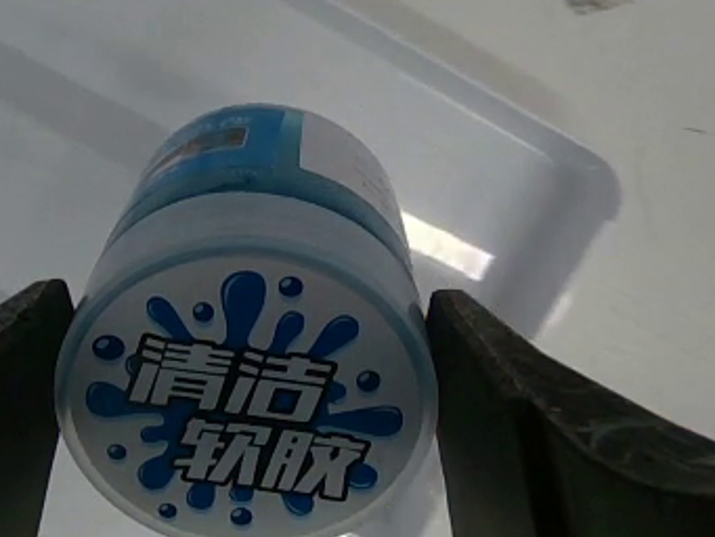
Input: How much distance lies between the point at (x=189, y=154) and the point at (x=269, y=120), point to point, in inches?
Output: 0.8in
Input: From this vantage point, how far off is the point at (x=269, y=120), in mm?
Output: 171mm
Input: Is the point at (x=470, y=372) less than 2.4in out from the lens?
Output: No
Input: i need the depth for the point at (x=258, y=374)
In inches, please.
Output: 5.3in
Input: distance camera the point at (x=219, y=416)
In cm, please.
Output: 13.8cm
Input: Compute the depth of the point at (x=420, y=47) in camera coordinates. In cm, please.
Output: 31.4cm
